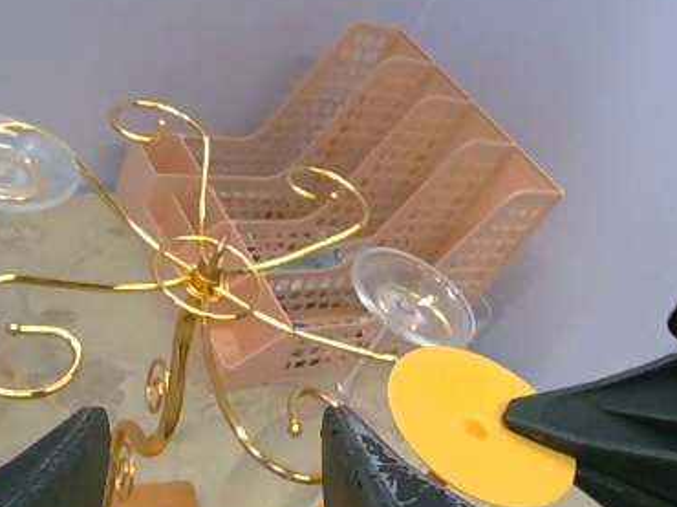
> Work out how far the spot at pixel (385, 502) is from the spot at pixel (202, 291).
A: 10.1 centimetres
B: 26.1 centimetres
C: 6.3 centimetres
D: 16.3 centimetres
B
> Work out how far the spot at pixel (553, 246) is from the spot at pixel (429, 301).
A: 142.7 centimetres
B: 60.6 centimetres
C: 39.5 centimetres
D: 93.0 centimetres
B
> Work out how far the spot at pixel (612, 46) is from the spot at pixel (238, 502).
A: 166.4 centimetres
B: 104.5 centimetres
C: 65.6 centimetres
C
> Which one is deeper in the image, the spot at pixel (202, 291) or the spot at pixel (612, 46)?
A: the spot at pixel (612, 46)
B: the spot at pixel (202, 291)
A
